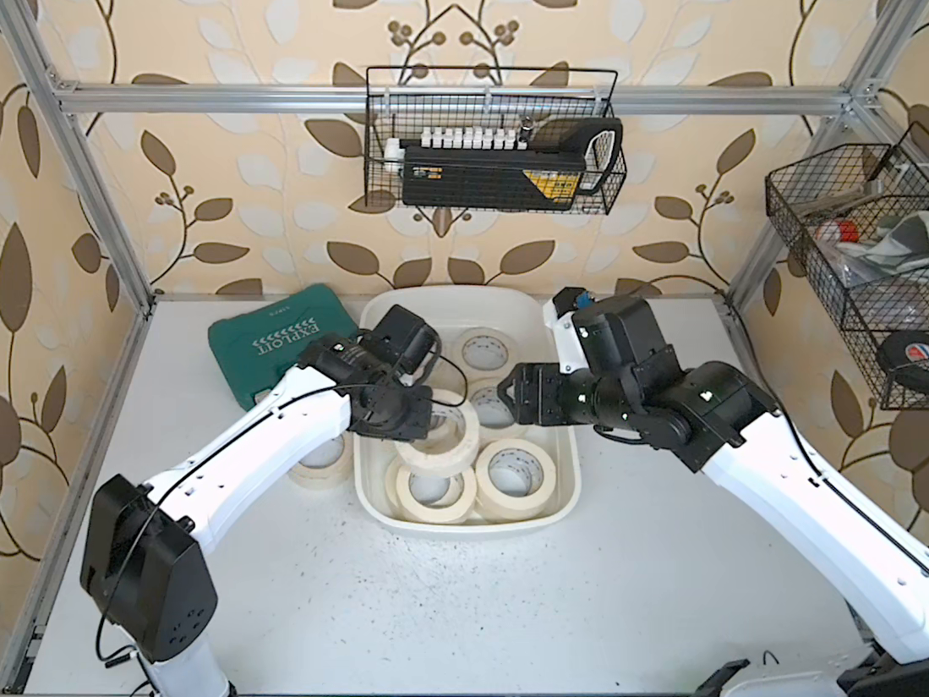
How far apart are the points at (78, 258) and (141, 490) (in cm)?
73.1
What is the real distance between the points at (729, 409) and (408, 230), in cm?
75.0
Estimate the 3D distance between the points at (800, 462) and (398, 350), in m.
0.355
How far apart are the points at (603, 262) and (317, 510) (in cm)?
71.4
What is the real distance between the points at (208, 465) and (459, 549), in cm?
53.7
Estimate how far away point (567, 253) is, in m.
1.187
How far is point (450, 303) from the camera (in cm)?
125.1
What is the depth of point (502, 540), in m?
0.915
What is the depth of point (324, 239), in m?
1.161
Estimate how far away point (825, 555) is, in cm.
45.1
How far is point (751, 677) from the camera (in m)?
0.629
